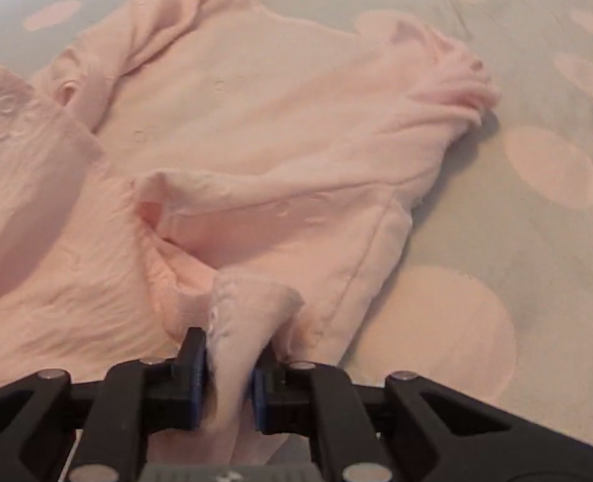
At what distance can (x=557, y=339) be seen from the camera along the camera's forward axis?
17.3cm

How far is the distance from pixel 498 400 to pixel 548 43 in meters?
0.333

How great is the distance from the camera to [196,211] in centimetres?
15.4

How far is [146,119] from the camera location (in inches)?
10.09

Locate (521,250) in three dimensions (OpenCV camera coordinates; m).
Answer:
(0.107, 0.005, 0.203)

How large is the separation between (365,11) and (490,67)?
0.406ft

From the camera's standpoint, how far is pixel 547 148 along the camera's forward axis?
0.822ft

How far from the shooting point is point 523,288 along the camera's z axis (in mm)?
189

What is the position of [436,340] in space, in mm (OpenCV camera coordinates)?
(56, 39, 176)

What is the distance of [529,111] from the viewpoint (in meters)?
0.275

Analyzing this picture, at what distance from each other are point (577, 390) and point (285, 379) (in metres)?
0.133

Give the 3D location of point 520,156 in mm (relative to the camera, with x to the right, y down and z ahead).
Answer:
(131, -47, 244)

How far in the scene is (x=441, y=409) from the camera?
0.082 metres

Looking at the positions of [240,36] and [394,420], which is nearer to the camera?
[394,420]

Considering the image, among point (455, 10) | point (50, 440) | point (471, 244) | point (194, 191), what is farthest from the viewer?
point (455, 10)

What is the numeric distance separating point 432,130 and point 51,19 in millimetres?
412

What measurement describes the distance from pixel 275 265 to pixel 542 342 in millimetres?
117

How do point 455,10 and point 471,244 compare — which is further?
point 455,10

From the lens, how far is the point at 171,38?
309 millimetres

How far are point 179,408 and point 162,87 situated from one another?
24.0 centimetres

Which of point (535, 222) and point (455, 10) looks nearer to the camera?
point (535, 222)

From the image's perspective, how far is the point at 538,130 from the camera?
26.2cm

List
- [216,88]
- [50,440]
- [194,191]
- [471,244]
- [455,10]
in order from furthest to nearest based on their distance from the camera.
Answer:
1. [455,10]
2. [216,88]
3. [471,244]
4. [194,191]
5. [50,440]
